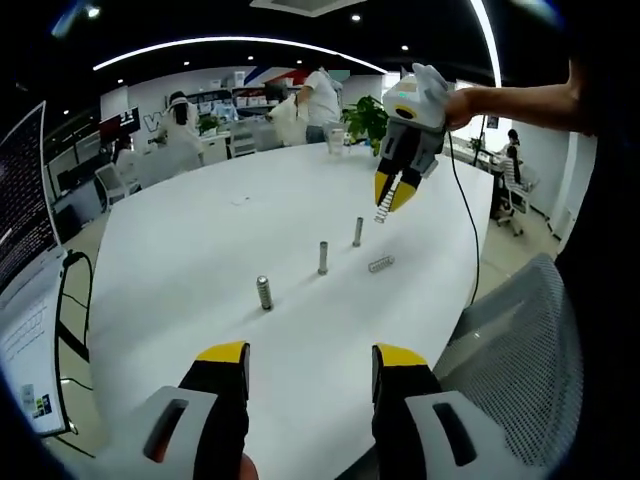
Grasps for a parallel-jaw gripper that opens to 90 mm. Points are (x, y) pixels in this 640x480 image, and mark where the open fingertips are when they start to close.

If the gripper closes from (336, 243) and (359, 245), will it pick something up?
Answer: No

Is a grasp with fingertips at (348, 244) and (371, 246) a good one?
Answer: No

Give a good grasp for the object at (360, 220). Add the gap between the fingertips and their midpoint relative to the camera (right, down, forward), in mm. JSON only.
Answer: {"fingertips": [[347, 231], [368, 233]], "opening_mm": 40, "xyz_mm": [81, -32, 391]}

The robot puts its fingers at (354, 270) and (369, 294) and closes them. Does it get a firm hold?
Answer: No

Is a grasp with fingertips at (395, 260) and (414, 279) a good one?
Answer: No

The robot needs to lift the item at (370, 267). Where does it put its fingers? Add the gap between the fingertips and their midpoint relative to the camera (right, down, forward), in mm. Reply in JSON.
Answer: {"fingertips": [[362, 271], [397, 257]], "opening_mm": 85, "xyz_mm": [117, 27, 361]}

